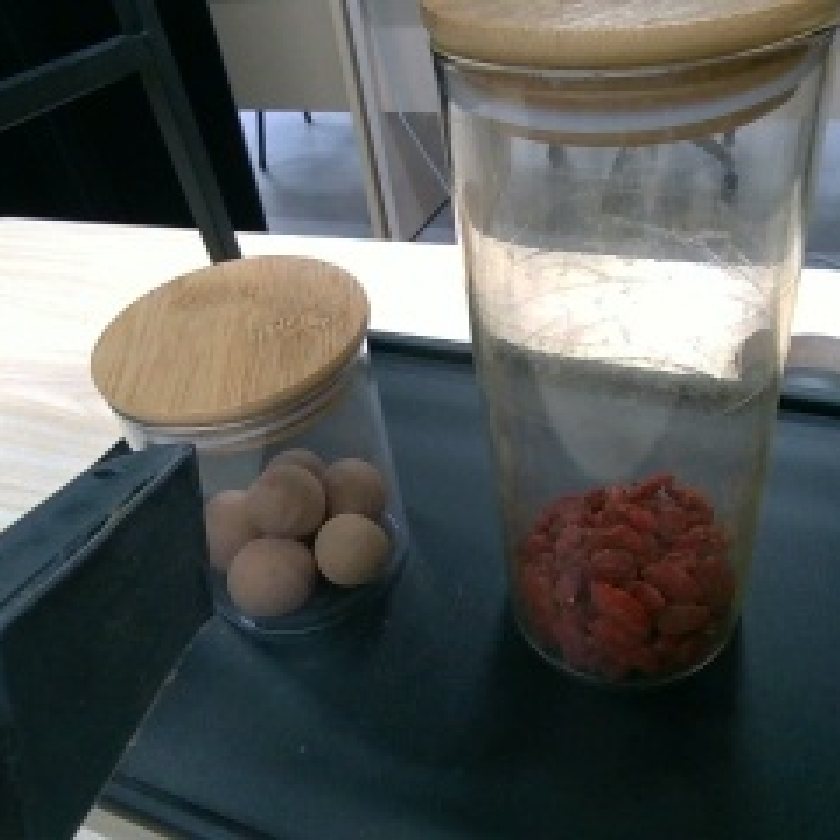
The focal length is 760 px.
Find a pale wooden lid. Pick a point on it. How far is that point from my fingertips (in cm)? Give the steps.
Where the fingertips would meet: pixel (545, 465), depth ≈ 11.2 cm
Pale wooden lid: pixel (551, 47), depth ≈ 10.2 cm
Forward = object depth - fingertip depth = 10.2 - 11.2 = -1.0 cm
Right of the fingertips ≈ 0.0 cm
Down from the fingertips ≈ -5.7 cm
Distance = √(forward² + right² + down²) = √((-1.0)² + 0.0² + (-5.7)²) = 5.8 cm
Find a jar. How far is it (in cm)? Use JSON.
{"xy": [232, 372], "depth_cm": 17.2}
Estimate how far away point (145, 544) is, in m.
0.078
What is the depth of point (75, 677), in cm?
6.7
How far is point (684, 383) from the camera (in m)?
0.139
